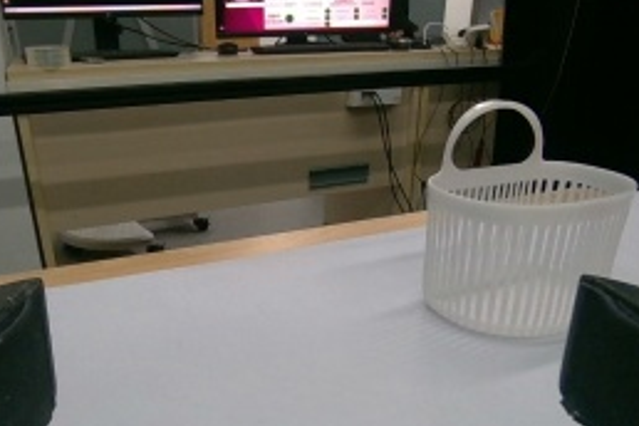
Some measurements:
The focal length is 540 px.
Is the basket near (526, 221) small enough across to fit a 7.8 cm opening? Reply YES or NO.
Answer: NO
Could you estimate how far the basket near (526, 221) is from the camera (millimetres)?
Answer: 313 mm
